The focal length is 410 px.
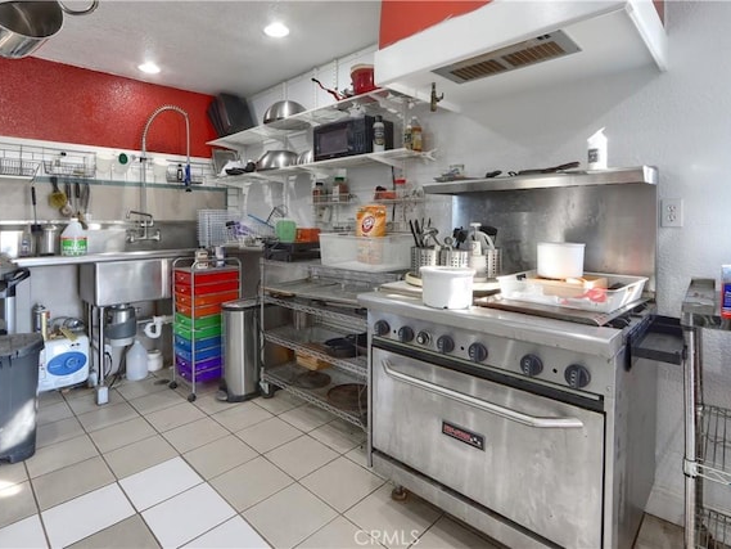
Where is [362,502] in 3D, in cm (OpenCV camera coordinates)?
(-1, 101, 183)

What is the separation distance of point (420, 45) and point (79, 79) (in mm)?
2905

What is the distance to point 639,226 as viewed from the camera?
1725 millimetres

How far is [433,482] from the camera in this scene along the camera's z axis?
5.29 feet

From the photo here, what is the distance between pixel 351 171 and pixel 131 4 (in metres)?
1.59

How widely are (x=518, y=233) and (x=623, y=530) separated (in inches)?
48.7

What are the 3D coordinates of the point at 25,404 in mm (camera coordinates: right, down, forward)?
(-1773, 675, 2072)

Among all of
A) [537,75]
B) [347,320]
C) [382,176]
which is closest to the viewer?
[537,75]

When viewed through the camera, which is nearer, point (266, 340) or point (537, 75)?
point (537, 75)

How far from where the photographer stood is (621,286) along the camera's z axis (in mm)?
1680

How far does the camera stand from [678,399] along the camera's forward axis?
173 centimetres

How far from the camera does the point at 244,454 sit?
2.19m

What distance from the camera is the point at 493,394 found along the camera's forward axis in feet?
4.61

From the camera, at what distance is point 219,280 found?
120 inches

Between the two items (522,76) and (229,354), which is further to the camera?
(229,354)

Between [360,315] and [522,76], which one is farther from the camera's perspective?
[360,315]

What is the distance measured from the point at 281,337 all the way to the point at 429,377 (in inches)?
56.3

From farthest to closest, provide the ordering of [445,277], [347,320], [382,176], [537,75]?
[382,176] > [347,320] > [537,75] > [445,277]

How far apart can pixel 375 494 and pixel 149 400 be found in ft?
6.07

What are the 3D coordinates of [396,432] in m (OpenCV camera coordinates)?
(0.13, 0.66, 1.73)

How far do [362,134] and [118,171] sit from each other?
217 centimetres

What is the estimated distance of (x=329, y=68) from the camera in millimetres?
3109

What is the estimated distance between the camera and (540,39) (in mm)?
1445
